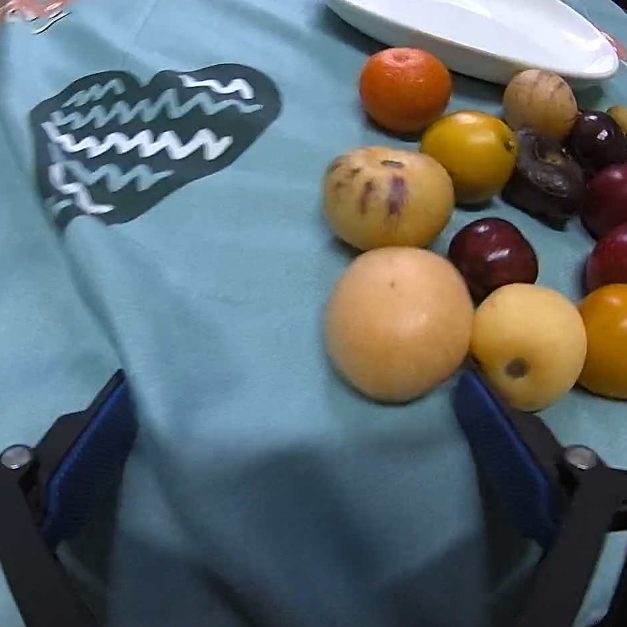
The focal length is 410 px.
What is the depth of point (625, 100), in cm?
24.3
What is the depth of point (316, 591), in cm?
7.6
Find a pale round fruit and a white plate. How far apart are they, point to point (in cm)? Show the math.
Pale round fruit: pixel (400, 311), depth ≈ 10.1 cm
White plate: pixel (483, 21), depth ≈ 28.3 cm
Difference across the image ≈ 25.1 cm
Depth difference = 28.3 − 10.1 = 18.2 cm
Total distance = √(difference across the image² + depth difference²) = √(25.1² + 18.2²) = 31.0 cm
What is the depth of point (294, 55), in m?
0.233
